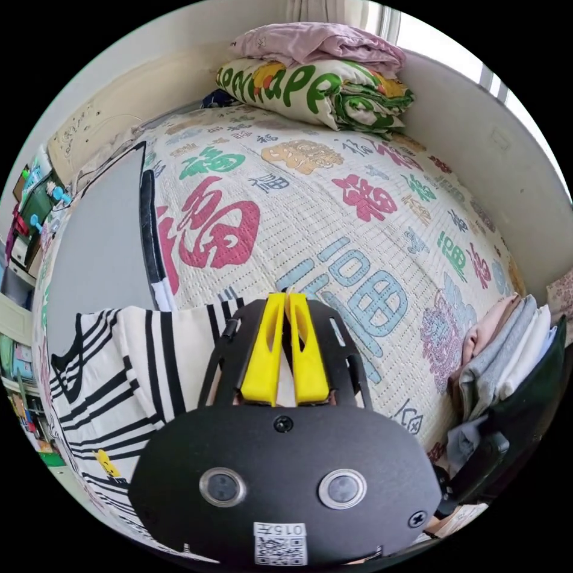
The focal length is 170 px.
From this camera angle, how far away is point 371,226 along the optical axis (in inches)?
12.65

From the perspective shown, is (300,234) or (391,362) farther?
(300,234)

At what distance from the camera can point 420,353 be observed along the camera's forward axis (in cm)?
22.3

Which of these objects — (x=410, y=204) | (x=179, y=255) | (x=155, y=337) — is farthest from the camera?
(x=410, y=204)

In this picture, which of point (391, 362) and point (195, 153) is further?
point (195, 153)

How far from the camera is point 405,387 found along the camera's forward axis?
0.663 feet

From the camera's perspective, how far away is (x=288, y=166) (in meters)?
0.397

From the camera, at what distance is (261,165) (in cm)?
39.7

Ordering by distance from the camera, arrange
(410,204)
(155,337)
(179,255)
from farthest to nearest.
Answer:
(410,204)
(179,255)
(155,337)

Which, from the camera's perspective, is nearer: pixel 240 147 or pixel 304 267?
pixel 304 267

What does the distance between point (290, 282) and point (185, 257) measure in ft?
0.627

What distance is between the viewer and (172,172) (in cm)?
39.1

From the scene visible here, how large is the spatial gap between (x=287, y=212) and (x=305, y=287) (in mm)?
162

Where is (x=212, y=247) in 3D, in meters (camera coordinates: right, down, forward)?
(-0.130, -0.068, 0.278)

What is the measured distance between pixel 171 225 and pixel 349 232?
0.367m

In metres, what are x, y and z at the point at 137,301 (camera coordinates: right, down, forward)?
(-0.257, 0.024, 0.223)

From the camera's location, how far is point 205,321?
0.778 ft

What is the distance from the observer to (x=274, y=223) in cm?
30.6

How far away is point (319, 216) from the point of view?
1.051 feet

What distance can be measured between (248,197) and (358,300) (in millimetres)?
303

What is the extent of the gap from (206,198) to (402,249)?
1.455 ft

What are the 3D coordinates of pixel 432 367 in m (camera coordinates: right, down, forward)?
(0.265, 0.144, 0.214)

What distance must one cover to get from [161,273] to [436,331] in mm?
516
